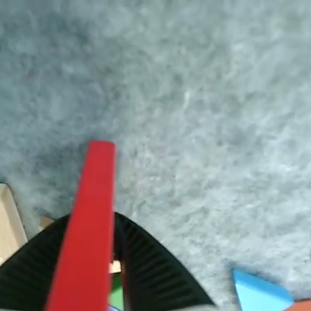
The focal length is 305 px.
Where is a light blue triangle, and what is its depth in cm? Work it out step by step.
Location: (259, 292)
Edge pixels: (238, 299), (284, 288)
Span in the image = √((284 - 238)² + (299 - 288)²) = 47 px
Physical span ≈ 2.4 cm
Distance from the camera = focal length × physical span / span in the image = 305 × 2.4 / 47 = 15.6 cm
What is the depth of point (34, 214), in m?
0.133
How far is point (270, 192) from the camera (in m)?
0.119
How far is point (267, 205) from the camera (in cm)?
12.3
